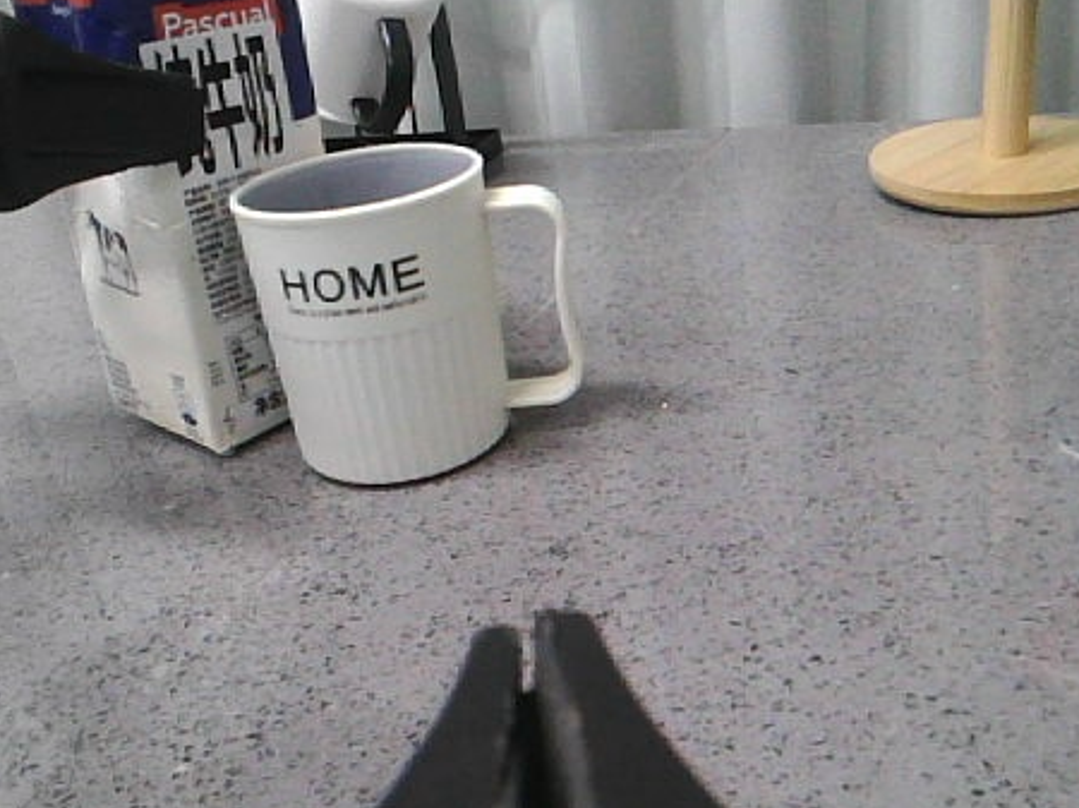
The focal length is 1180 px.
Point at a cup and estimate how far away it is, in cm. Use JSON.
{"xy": [368, 243], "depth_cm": 34.9}
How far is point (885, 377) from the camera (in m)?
0.42
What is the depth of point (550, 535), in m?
0.35
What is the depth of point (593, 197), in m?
0.67
